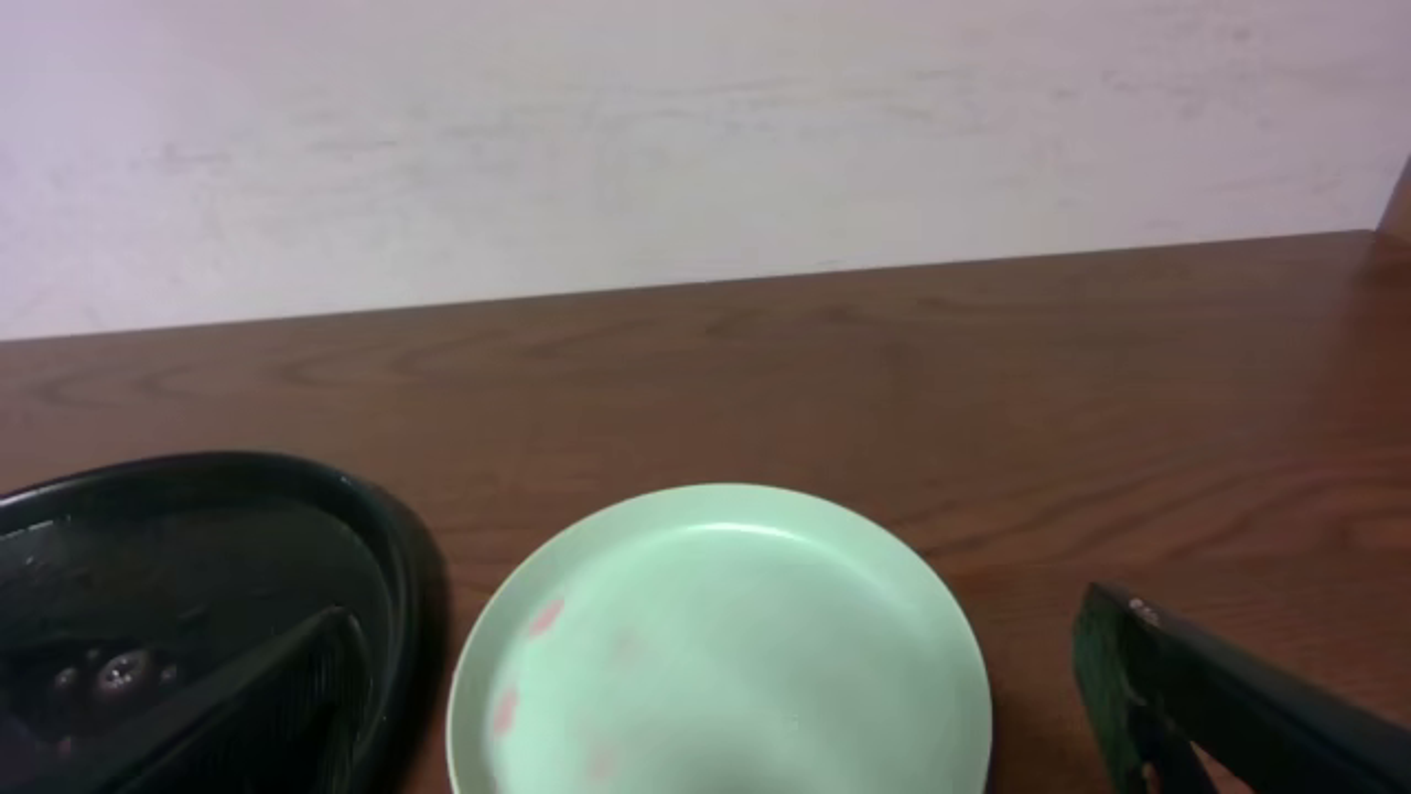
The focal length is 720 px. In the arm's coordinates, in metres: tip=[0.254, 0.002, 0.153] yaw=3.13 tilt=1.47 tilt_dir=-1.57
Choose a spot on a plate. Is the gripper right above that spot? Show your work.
Plate: at (722, 647)
Spot straight below the gripper: below the image
Error right in the image ≈ -0.005 m
Error up in the image ≈ 0.131 m
Image right, in the arm's axes = (cos(yaw), sin(yaw)) = (cos(3.13), sin(3.13)) = (-1.000, 0.012)
Image up, in the arm's axes = (-sin(yaw), cos(yaw)) = (-0.012, -1.000)
Move = error right × image right + error up × image up = -0.005 × (-1.000, 0.012) + 0.131 × (-0.012, -1.000) = (0.003, -0.131) m
Target = tip + move = (0.254, 0.002) + (0.003, -0.131) = (0.257, -0.129) m
Length of the move = √(0.003² + (-0.131)²) = 0.131 m
Lined up (within 0.02 m)? 0.131 ≥ 0.02, so no
